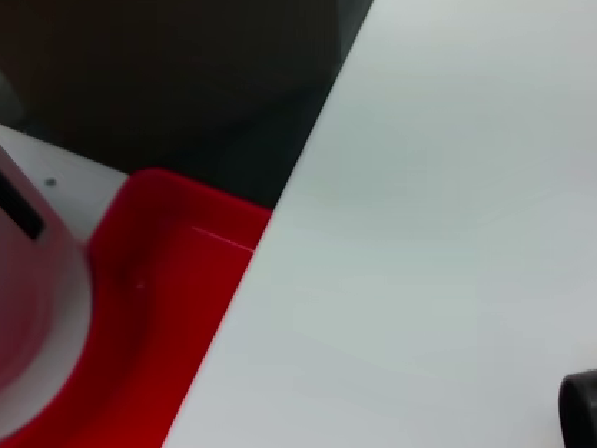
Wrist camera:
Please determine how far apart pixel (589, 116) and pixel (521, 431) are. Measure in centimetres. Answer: 9.9 centimetres
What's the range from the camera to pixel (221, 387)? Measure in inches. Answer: 9.2 inches
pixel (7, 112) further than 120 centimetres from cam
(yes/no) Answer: no
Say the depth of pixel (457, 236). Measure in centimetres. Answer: 24.5 centimetres
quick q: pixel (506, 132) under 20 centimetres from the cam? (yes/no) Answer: no
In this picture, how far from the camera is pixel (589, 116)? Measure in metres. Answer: 0.262 metres
